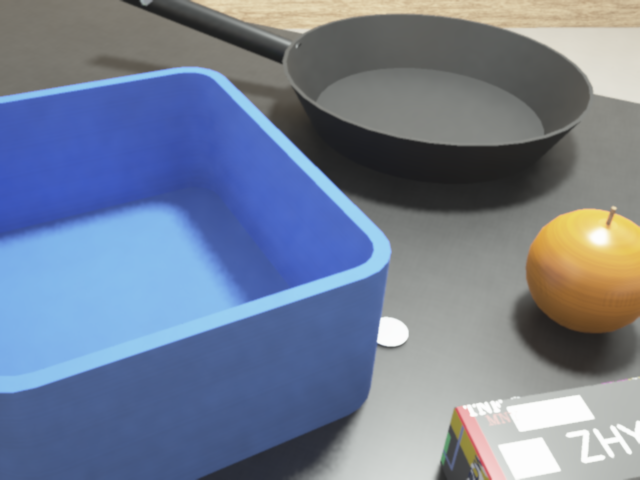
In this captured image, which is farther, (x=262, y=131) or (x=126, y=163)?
(x=126, y=163)

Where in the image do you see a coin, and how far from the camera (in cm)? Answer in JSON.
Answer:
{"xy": [392, 333], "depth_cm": 38.8}

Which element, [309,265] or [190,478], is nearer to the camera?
[190,478]

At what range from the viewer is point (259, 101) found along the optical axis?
1.970 feet

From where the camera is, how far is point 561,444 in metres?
0.290

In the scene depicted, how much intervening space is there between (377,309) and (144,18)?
530 millimetres

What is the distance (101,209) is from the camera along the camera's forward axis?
0.461 m

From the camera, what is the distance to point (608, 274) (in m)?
0.360

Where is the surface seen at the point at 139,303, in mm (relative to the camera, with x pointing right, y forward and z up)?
(-99, 394, -35)

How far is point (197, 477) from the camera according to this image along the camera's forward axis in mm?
312

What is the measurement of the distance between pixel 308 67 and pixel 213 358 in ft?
1.239

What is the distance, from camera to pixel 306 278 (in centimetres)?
38.8

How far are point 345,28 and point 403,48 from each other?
0.195 feet

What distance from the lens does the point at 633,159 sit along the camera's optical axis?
0.559 m

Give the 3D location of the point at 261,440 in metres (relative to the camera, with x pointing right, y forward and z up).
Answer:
(-0.026, 0.321, -0.089)

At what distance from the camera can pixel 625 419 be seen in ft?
0.990

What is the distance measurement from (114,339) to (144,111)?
0.146 meters

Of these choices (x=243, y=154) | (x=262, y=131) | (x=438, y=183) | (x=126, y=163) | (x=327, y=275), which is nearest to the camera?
(x=327, y=275)
